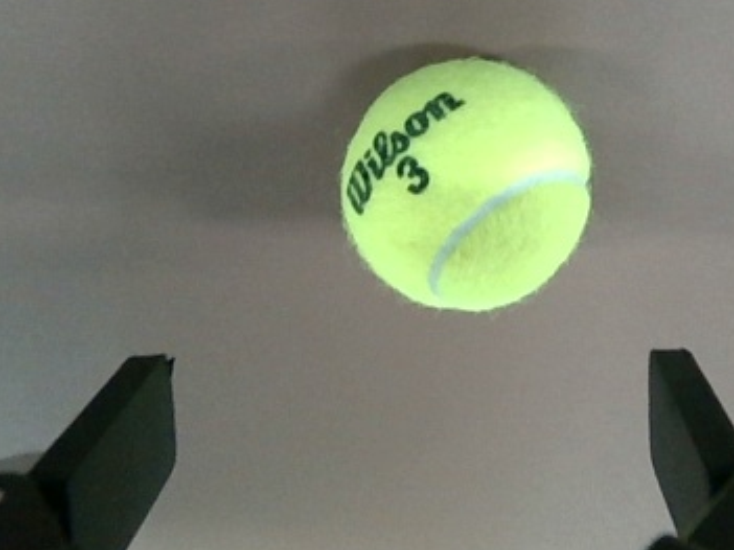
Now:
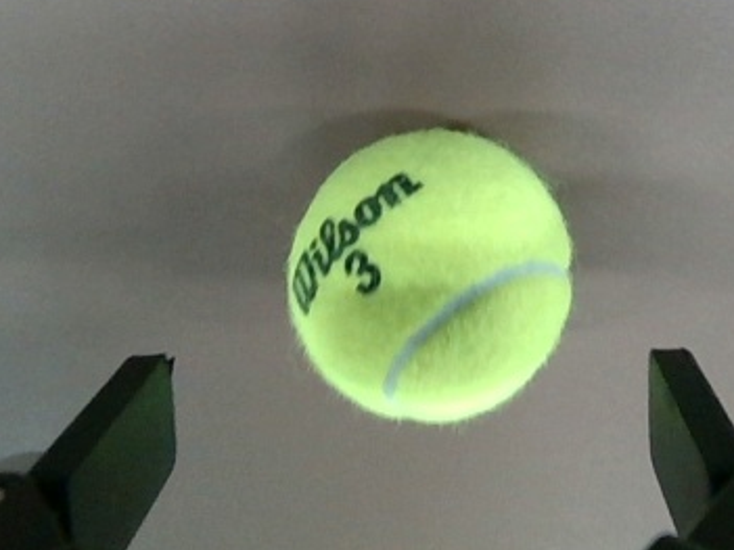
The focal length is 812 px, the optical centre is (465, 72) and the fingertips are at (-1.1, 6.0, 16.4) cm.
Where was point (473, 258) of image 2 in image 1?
[508, 164]
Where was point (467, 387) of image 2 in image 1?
[501, 276]
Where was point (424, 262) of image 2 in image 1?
[466, 167]
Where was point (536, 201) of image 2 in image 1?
[561, 119]
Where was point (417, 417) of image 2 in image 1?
[455, 305]
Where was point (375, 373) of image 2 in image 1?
[421, 262]
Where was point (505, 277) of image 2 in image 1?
[535, 181]
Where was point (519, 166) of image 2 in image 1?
[546, 90]
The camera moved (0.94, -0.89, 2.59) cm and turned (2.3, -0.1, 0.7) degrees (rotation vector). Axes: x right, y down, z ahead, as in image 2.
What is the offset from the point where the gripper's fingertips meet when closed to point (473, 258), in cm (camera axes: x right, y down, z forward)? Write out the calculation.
Same point in image 1: (508, 164)
Lens distortion: small
With the camera's turn undone = (508, 164) rotated by (-2.3, 0.1, -0.7) degrees = (511, 197)
Shift in y = 197 − 258 = -61 px
Pixels from centre = 197 − 72 = 125 px
Depth = (focal length × move down − pixels from centre × move ahead) / shift = (812 × (-0.89) − 125 × 2.59) / (-61) = (-722.68 − 323.75) / (-61) = -1046.43 / (-61) = 17.2 cm
Right of the camera = (x − centre x) × depth / focal length = (473 − 465) × 17.2 / 812 = 0.2 cm
Down from the camera = (y − centre y) × depth / focal length = (258 − 72) × 17.2 / 812 = 3.9 cm
From the fingertips = (right, down, depth) − fingertips = (0.2, 3.9, 17.2) − (-1.1, 6.0, 16.4) = (1.3, -2.1, 0.8) cm
Between the fingers? no
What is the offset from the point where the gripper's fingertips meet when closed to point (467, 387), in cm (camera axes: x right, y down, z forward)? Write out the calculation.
Same point in image 1: (501, 276)
Lens distortion: small
With the camera's turn undone = (501, 276) rotated by (-2.3, 0.1, -0.7) degrees = (506, 311)
Shift in y = 311 − 387 = -76 px
Pixels from centre = 311 − 72 = 239 px
Depth = (focal length × move down − pixels from centre × move ahead) / shift = (812 × (-0.89) − 239 × 2.59) / (-76) = (-722.68 − 619.01) / (-76) = -1341.69 / (-76) = 17.7 cm
Right of the camera = (x − centre x) × depth / focal length = (467 − 465) × 17.7 / 812 = 0.0 cm
Down from the camera = (y − centre y) × depth / focal length = (387 − 72) × 17.7 / 812 = 6.9 cm
From the fingertips = (right, down, depth) − fingertips = (0.0, 6.9, 17.7) − (-1.1, 6.0, 16.4) = (1.1, 0.9, 1.3) cm
Between the fingers? maybe
